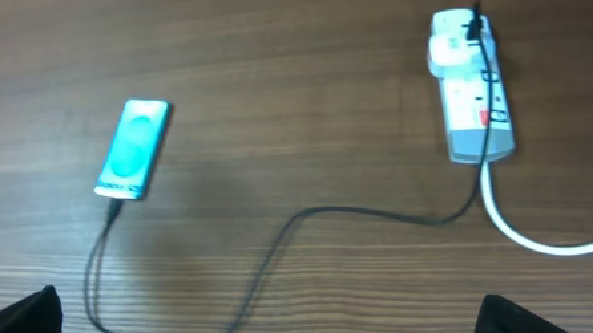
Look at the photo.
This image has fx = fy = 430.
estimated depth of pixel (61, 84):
0.651 m.
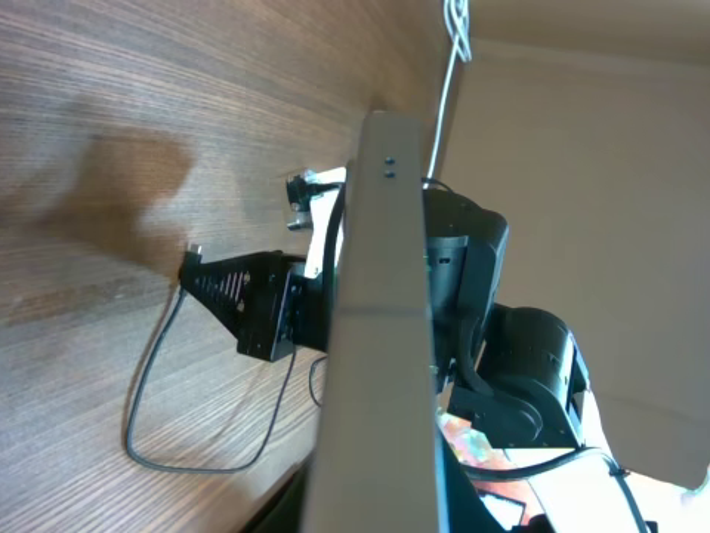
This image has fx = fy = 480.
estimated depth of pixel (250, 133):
0.408 m.
